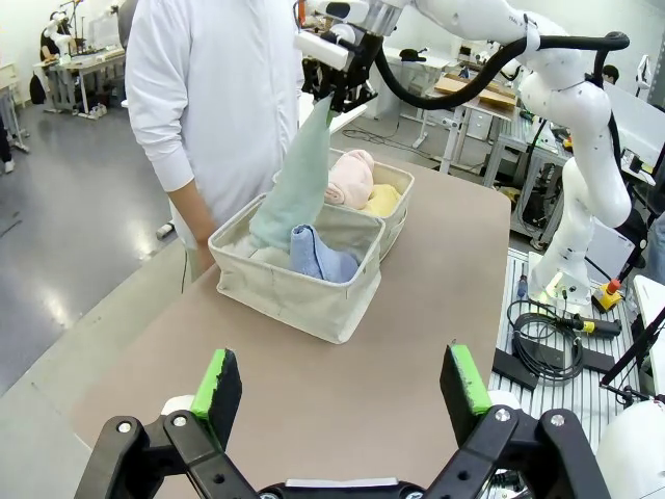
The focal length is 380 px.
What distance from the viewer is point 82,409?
0.485m

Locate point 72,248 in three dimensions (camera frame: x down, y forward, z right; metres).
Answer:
(-0.034, 2.030, -1.670)

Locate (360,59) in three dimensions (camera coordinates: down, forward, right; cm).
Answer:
(-27.4, 48.3, 4.1)

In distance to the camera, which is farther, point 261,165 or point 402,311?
point 261,165

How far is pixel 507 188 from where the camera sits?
2786mm

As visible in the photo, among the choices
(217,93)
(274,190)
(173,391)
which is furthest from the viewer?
(217,93)

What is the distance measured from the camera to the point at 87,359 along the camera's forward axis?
1.464 metres

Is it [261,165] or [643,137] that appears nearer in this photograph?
[261,165]

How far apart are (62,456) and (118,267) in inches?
45.73

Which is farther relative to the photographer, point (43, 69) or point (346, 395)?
point (43, 69)

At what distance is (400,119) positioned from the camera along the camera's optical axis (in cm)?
455.5

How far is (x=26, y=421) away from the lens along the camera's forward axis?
113.9 centimetres

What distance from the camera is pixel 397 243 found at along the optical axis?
885 millimetres

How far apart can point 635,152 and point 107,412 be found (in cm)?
291.5

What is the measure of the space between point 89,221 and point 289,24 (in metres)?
2.195

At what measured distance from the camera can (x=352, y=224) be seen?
2.473 feet

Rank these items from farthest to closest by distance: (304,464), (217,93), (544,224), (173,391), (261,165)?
(544,224)
(261,165)
(217,93)
(173,391)
(304,464)

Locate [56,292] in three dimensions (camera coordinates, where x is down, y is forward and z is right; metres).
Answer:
(0.219, 1.745, -1.571)

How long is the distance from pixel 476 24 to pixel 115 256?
7.334ft

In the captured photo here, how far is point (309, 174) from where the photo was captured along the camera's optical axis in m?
0.605

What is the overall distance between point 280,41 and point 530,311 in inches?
37.75

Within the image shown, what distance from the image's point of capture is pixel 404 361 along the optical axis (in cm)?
63.4

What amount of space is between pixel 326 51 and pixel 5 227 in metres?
3.037
